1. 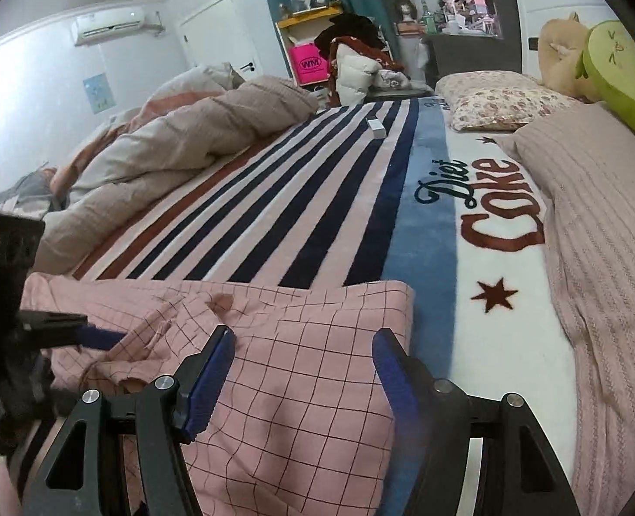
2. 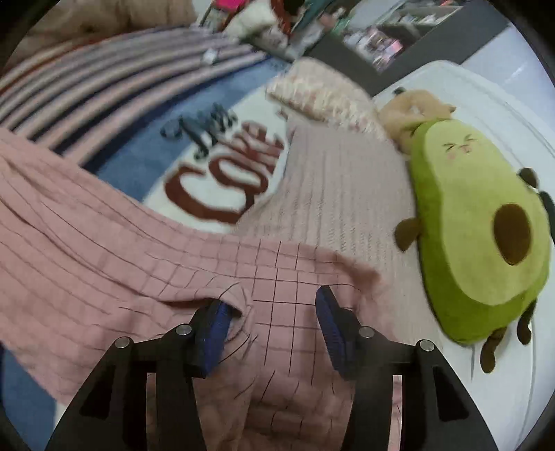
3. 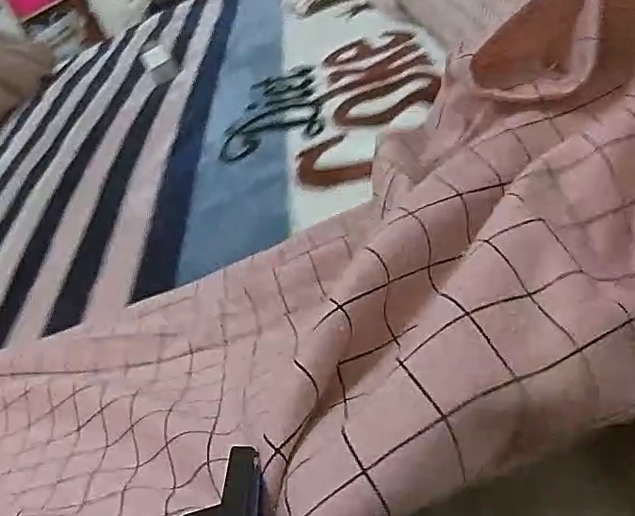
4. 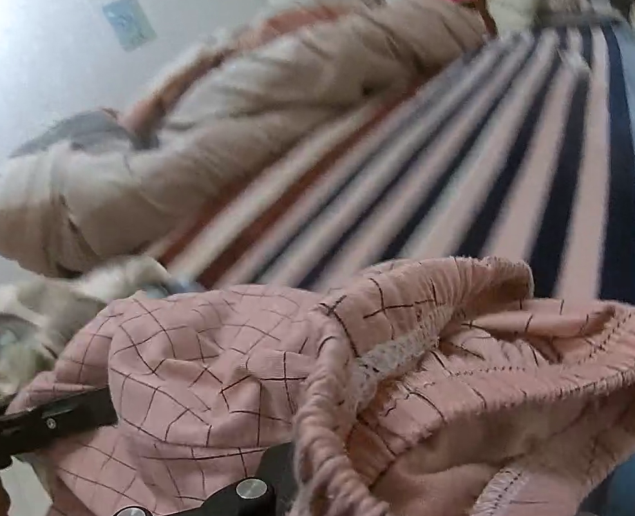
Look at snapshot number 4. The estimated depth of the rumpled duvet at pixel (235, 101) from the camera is 0.720 metres.
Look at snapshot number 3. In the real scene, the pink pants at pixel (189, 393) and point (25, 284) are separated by 0.248 metres, point to point.
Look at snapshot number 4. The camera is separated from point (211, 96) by 0.724 metres.
